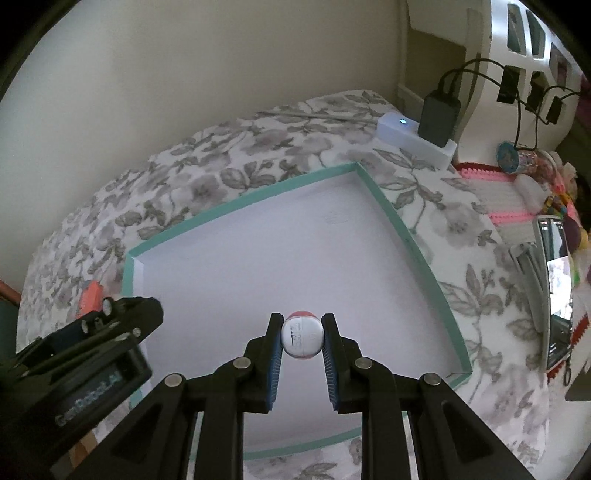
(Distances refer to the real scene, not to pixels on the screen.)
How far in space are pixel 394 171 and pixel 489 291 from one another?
0.18 meters

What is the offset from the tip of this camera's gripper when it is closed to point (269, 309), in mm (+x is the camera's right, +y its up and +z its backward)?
(-28, -8, -71)

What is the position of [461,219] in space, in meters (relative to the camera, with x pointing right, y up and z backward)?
(0.188, 0.048, -0.214)

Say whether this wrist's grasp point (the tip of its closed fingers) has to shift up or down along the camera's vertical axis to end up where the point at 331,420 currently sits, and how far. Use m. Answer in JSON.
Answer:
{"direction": "down", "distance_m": 0.093}

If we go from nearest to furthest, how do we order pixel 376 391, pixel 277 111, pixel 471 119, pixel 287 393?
pixel 376 391
pixel 287 393
pixel 471 119
pixel 277 111

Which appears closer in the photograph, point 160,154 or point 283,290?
point 283,290

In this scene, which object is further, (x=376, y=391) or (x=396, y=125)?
(x=396, y=125)

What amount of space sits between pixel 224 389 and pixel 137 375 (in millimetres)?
40

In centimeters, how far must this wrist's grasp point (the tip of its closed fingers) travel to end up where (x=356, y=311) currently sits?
7.6

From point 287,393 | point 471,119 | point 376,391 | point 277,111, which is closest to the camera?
point 376,391

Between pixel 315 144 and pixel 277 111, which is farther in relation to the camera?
pixel 277 111

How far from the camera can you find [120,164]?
396 mm

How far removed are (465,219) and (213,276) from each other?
0.29 m

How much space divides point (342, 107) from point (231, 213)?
29.5 centimetres

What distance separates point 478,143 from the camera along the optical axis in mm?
232

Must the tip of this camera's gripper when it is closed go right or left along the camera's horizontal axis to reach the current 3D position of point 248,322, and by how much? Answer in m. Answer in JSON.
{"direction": "left", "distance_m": 0.047}

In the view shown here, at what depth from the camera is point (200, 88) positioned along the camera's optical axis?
33.3 centimetres

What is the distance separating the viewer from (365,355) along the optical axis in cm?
17.1

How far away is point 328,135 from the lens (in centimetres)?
30.4

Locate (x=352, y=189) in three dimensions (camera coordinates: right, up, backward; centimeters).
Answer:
(6.0, 8.0, -24.6)

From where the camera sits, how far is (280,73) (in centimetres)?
34.9

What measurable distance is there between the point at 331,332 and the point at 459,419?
68mm

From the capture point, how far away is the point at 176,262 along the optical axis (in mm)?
241

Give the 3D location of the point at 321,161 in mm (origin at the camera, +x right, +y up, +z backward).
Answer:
(28, 129, -277)

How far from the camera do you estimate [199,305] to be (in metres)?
0.21

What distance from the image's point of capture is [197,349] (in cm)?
19.3

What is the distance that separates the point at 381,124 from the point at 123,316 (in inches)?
13.96
